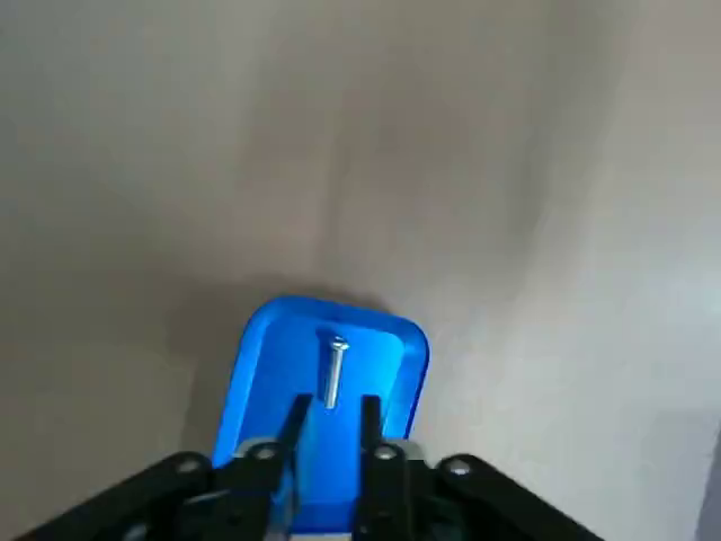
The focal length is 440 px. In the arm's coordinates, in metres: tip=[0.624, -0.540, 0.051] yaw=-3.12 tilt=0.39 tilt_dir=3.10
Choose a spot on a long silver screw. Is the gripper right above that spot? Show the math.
Long silver screw: at (332, 369)
Where the gripper would land: (315, 385)
Error right in the image ~ 0.007 m
Error up in the image ~ 0.007 m
Image right, in the arm's axes = (cos(yaw), sin(yaw)) = (cos(-3.12), sin(-3.12)) = (-1.000, -0.022)
Image up, in the arm's axes = (-sin(yaw), cos(yaw)) = (0.022, -1.000)
Move = error right * image right + error up * image up = 0.007 * (-1.000, -0.022) + 0.007 * (0.022, -1.000) = (-0.007, -0.007) m
Target = tip + move = (0.624, -0.540) + (-0.007, -0.007) = (0.617, -0.547) m
Distance to move = sqrt((-0.007)**2 + (-0.007)**2) = 0.010 m
Lined up (within 0.02 m)? 0.010 < 0.02, so yes
